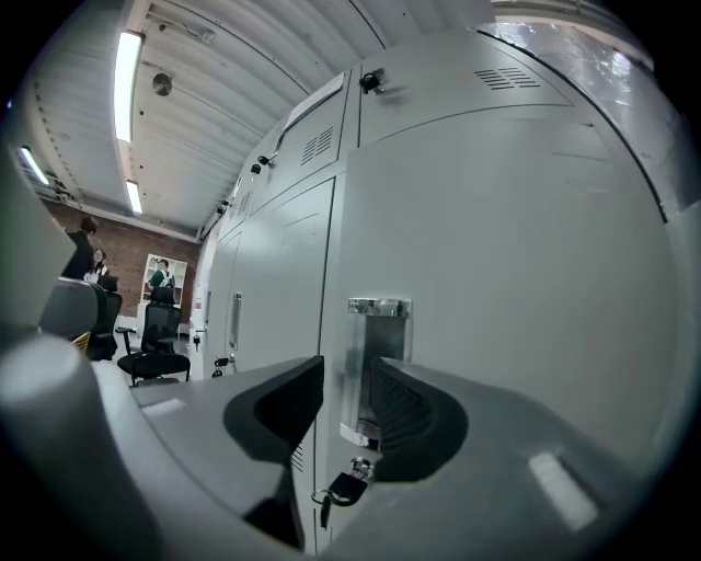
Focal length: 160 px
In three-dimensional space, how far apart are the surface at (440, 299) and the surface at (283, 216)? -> 233 mm
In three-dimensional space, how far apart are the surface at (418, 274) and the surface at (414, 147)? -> 120 mm
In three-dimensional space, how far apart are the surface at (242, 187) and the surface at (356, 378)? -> 616 mm
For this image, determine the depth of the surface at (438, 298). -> 105 mm
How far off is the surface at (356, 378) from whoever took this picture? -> 127 mm
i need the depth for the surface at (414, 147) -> 126 mm
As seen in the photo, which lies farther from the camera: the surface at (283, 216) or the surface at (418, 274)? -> the surface at (283, 216)
